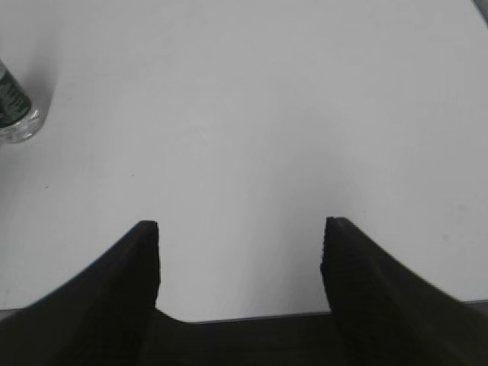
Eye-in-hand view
lateral correction for the bottle = Left.
